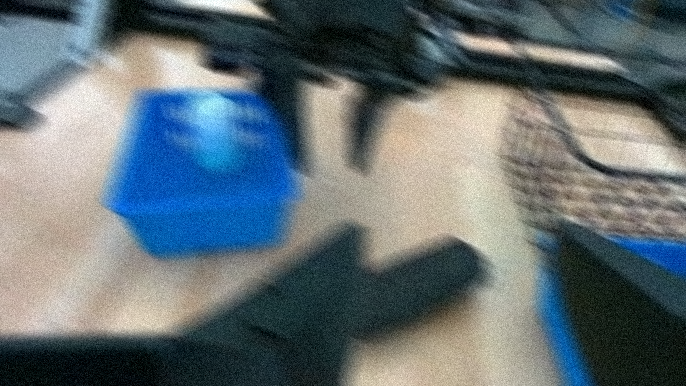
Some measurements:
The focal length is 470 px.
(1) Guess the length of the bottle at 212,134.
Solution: Looks like 2.7 in.
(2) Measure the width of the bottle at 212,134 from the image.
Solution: Around 1.3 in across.
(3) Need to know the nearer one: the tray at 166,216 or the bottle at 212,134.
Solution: Should be the tray.
